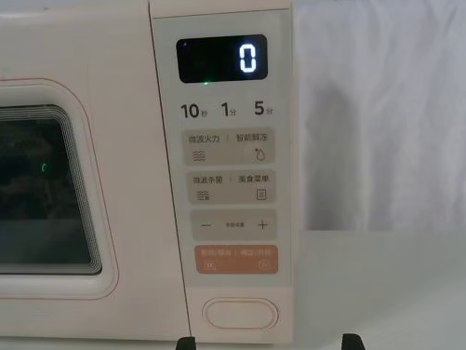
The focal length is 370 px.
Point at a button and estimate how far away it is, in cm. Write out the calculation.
Position in the image: (224, 313)
Edges: (204, 313), (277, 313)
Size in the image = 277 - 204 = 73 px
True size ~ 5.6 cm
Depth = focal length * true size / size in the image = 370 * 5.6 / 73 = 28.4 cm
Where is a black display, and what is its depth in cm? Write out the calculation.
Position in the image: (221, 59)
Edges: (178, 61), (267, 56)
Size in the image = sqrt((267 - 178)**2 + (61 - 56)**2) = 89 px
True size ~ 5.2 cm
Depth = focal length * true size / size in the image = 370 * 5.2 / 89 = 21.6 cm
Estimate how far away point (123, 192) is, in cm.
24.8
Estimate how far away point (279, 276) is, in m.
0.26
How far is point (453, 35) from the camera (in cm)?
48.1
